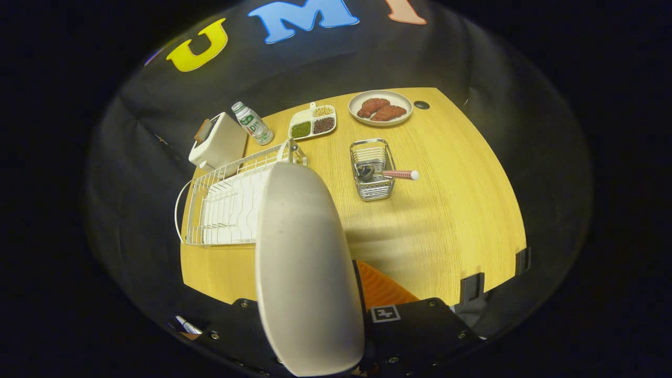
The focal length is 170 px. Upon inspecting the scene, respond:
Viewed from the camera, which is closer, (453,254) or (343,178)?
(453,254)

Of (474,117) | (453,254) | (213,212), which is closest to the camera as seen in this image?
(453,254)

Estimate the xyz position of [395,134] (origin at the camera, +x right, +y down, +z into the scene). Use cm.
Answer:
(14.6, -19.0, 41.8)

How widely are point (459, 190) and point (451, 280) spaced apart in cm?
22.3

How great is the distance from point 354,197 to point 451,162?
25.9cm

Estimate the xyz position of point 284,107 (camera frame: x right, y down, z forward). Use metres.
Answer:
(-0.241, -0.436, 0.620)

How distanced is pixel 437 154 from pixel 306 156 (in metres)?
0.34

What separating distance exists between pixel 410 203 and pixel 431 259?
0.14 m

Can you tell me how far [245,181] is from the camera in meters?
0.45

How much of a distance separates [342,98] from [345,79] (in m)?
0.12

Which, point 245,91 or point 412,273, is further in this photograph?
point 245,91

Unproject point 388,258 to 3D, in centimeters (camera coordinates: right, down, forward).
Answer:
(9.2, 13.8, 30.6)

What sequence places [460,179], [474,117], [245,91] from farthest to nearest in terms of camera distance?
[474,117] > [245,91] > [460,179]

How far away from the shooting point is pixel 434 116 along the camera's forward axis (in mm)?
415

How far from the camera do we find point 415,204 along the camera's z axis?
1.099ft

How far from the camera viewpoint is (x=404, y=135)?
411mm

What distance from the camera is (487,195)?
0.966 ft

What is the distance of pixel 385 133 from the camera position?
42.6 centimetres

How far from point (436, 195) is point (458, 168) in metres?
0.10

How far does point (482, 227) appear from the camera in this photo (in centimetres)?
27.4

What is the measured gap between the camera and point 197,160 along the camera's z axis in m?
0.36

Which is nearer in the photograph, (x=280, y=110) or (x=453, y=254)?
(x=453, y=254)

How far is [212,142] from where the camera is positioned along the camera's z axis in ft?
1.18
